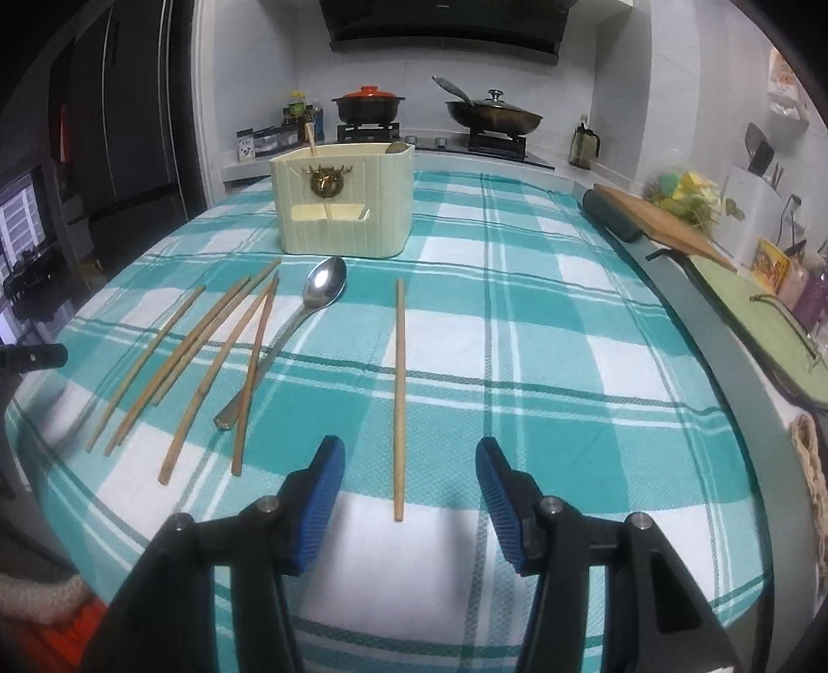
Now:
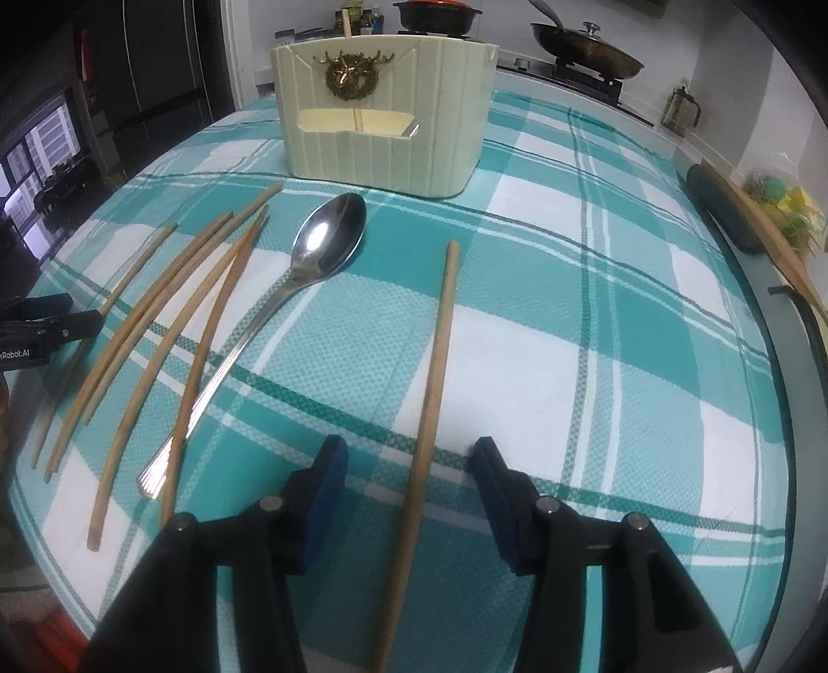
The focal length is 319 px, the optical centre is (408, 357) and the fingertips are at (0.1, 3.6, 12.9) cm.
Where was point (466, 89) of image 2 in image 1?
[396, 184]
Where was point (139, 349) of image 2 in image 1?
[200, 356]
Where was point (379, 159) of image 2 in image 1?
[346, 236]
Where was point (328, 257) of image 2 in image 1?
[330, 289]
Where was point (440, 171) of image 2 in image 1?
[385, 240]
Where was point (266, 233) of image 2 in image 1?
[279, 287]
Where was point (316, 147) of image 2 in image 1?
[304, 231]
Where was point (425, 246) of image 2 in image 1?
[383, 284]
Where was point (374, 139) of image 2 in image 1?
[342, 223]
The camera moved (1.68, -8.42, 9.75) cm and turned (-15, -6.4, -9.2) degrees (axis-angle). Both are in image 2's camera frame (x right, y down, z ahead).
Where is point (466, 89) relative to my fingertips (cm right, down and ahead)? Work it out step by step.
Match in image 1: (396, 184)
Lens distortion: too large to triangulate
Depth by eye ≈ 14.2 cm
Right of the camera ≈ 3.6 cm
Down from the camera ≈ -16.6 cm
Offset = (right, down, depth) - fingertips = (3.6, -16.6, 14.2) - (0.1, 3.6, 12.9) = (3.5, -20.2, 1.3) cm
Between the fingers? no
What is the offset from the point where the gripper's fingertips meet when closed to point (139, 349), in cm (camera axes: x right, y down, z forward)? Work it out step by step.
Match in image 1: (200, 356)
Lens distortion: too large to triangulate
Depth by eye ≈ 13.9 cm
Right of the camera ≈ -15.9 cm
Down from the camera ≈ -0.5 cm
Offset = (right, down, depth) - fingertips = (-15.9, -0.5, 13.9) - (0.1, 3.6, 12.9) = (-16.0, -4.1, 1.0) cm
Between the fingers? no
